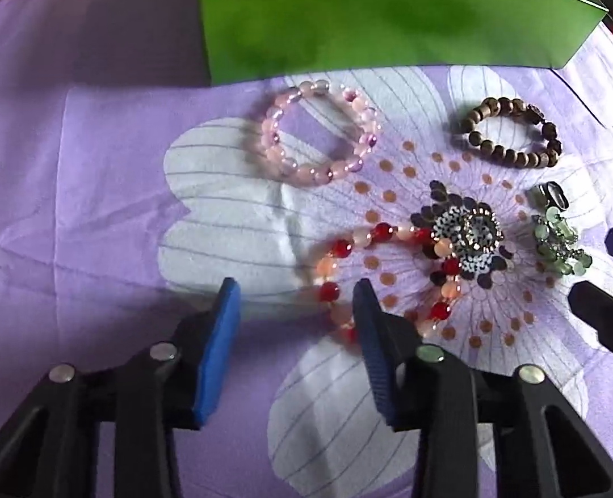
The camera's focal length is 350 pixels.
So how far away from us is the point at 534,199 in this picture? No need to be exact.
0.16 m
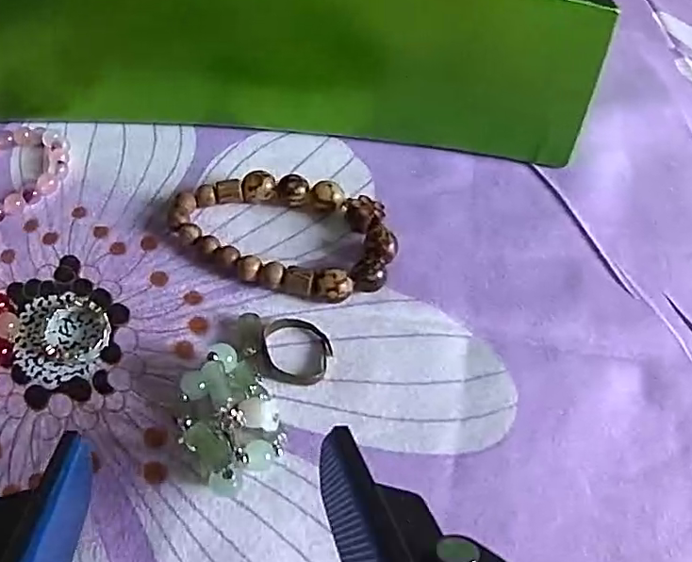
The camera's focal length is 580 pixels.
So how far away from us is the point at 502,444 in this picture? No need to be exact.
0.15 m
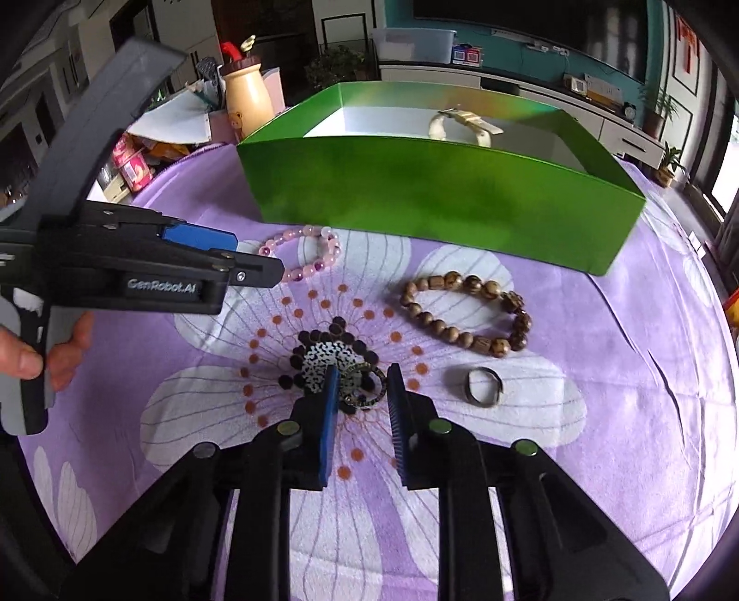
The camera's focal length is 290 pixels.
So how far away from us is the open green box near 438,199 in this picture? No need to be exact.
0.16 m
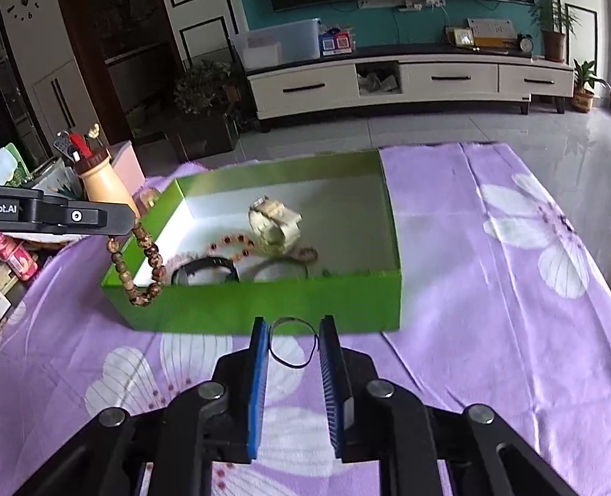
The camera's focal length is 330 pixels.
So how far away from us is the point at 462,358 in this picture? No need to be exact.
0.24 m
